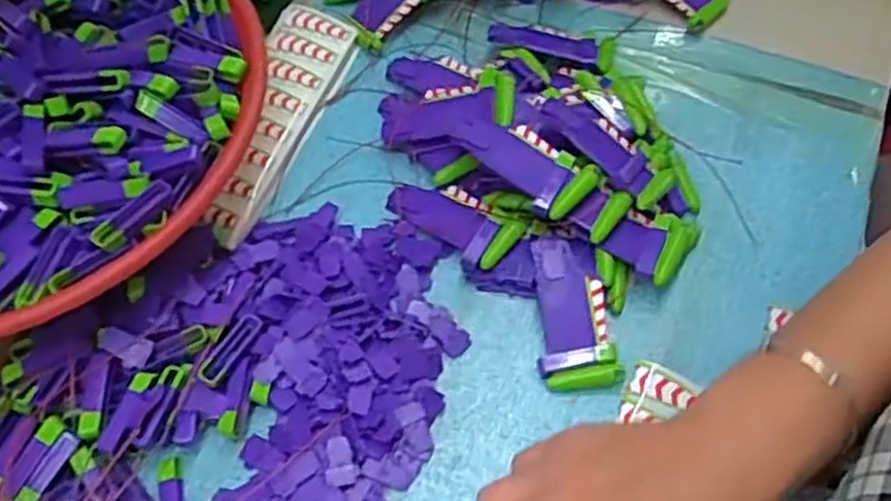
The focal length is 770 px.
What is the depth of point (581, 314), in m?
0.446
